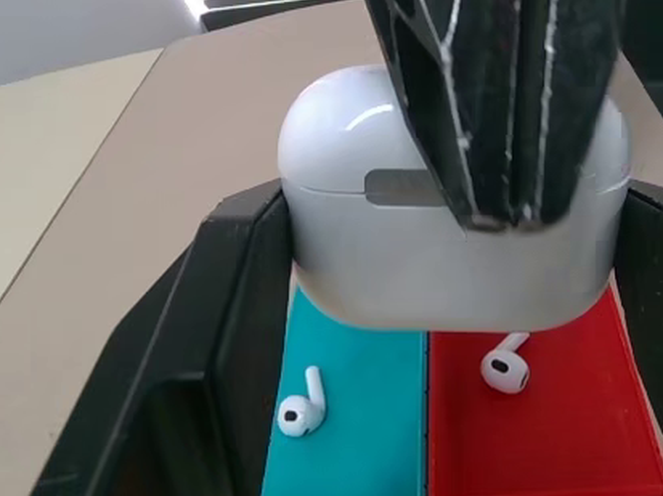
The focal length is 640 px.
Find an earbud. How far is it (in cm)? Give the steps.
Location: (302, 413)
Opposite edges: (285, 434), (322, 385)
Size in pixels = √((322 - 285)² + (434 - 385)²) = 61 px
Real size ≈ 2.4 cm
Distance from the camera = focal length × real size / size in pixels = 640 × 2.4 / 61 = 25.2 cm
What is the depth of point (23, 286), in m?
0.39
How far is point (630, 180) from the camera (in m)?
0.09
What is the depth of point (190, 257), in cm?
7.4
